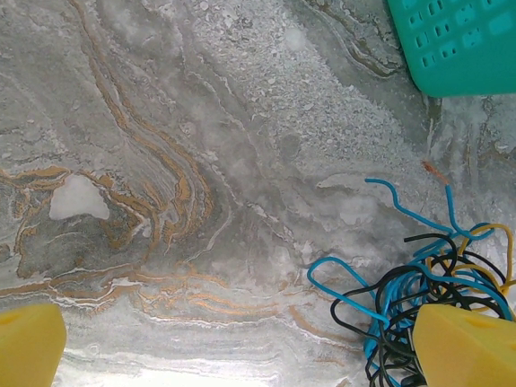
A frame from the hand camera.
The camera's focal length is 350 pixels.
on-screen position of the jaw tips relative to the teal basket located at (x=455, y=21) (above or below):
below
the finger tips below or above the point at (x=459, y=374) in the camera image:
above
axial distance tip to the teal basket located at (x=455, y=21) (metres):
0.107
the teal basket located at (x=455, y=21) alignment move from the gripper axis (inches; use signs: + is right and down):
3.8, -2.9
